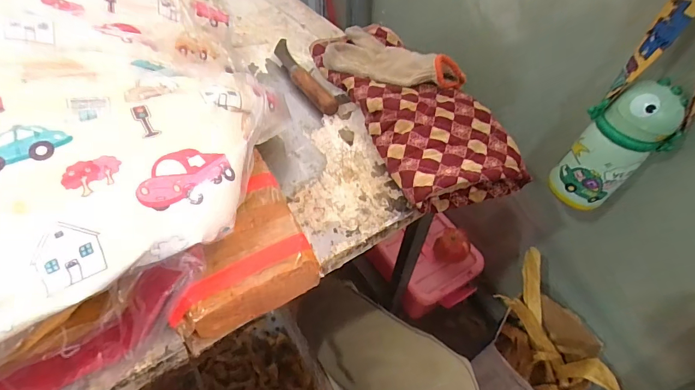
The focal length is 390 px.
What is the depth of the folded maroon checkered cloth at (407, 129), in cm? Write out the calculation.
Edges: (364, 26), (480, 201)
Real size ~ 27.7 cm
Size in the image = sqrt((480 - 364)**2 + (201 - 26)**2) = 210 px
Depth = focal length * real size / size in the image = 390 * 27.7 / 210 = 51.4 cm
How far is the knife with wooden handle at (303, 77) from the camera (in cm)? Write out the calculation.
Edges: (276, 45), (334, 114)
Real size ~ 13.4 cm
Size in the image = sqrt((334 - 276)**2 + (114 - 45)**2) = 90 px
Depth = focal length * real size / size in the image = 390 * 13.4 / 90 = 58.1 cm
